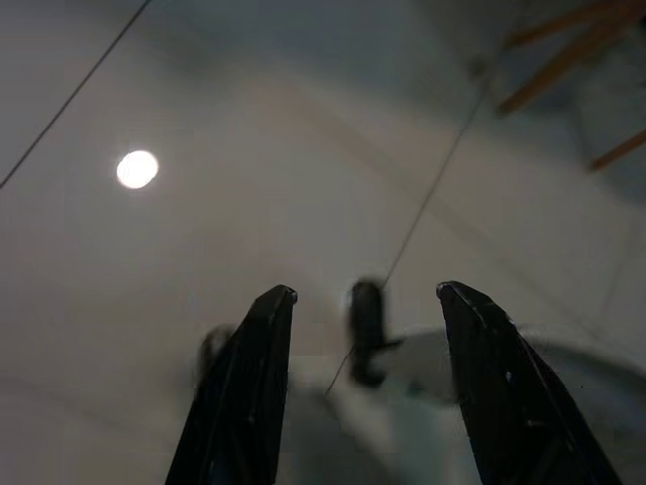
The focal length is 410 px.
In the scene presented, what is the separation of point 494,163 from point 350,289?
0.448 metres

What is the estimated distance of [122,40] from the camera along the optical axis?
0.672 m

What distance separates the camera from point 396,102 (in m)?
0.850

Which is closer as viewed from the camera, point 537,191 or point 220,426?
point 220,426

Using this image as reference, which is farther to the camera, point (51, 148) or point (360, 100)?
point (360, 100)

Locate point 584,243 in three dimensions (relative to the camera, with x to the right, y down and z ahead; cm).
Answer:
(62.6, 0.3, 99.1)

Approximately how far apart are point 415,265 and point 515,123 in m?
0.430

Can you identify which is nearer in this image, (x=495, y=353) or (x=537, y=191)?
(x=495, y=353)

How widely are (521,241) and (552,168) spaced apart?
0.207 meters

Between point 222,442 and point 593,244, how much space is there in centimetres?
115.0

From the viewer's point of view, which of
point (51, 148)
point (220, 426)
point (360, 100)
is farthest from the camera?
point (360, 100)

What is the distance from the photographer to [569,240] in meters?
0.970

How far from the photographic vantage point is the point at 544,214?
944 millimetres

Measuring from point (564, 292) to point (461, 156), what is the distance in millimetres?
411

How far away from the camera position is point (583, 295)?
981mm

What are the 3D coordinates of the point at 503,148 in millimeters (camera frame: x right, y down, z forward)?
(395, -209, 917)

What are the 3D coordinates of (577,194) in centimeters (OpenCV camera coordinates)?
(60.9, -11.4, 99.2)

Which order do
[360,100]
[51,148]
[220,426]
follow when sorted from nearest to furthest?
[220,426]
[51,148]
[360,100]

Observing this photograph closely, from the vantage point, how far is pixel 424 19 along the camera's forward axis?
89.2 cm

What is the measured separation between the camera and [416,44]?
0.879 metres

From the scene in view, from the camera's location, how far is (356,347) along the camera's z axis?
0.720 m

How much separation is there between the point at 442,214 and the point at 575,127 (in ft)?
1.544

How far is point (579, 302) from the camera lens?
0.974 metres
